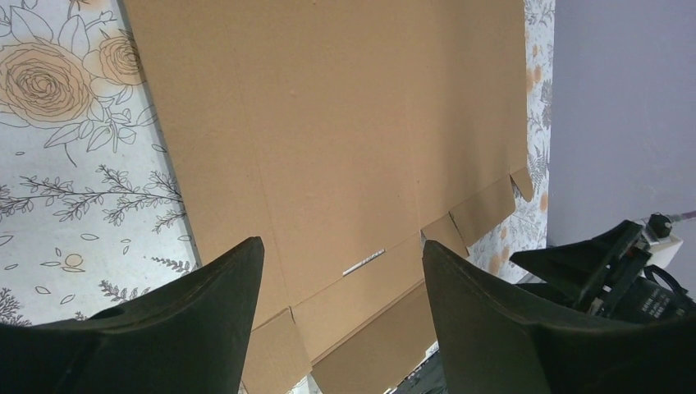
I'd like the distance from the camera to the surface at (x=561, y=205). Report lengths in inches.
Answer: 29.4 inches
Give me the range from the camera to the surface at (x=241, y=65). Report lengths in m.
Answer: 0.242 meters
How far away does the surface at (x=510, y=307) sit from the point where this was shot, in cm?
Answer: 7.9 centimeters
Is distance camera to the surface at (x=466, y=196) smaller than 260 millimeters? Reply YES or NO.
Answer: NO
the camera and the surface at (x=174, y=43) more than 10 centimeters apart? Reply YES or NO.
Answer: YES
